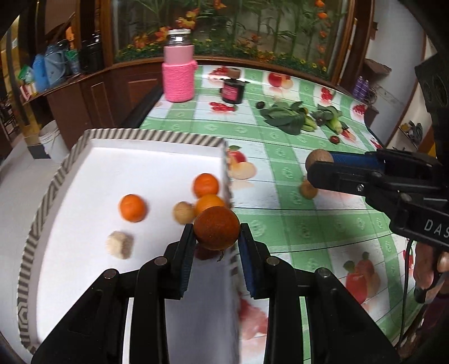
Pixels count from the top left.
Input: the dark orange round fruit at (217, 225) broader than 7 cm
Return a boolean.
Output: False
